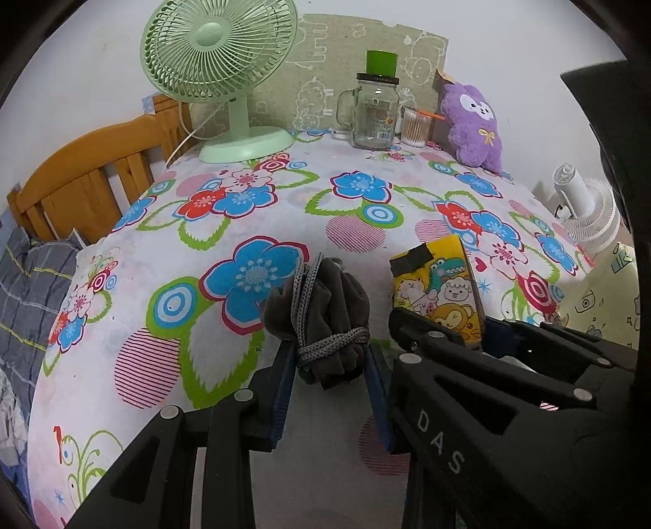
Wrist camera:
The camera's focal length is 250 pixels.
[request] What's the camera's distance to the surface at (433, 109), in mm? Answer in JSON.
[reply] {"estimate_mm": 439}
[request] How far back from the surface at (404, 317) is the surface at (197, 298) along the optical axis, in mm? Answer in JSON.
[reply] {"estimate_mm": 40}
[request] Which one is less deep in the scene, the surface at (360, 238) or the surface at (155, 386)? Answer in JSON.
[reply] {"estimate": "surface at (155, 386)"}
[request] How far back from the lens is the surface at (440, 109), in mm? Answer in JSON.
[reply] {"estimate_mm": 434}
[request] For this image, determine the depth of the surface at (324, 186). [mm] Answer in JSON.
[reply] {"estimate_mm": 281}
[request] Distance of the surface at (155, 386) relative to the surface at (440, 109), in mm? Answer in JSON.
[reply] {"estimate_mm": 676}
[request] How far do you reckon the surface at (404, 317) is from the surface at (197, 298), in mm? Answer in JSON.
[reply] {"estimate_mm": 140}
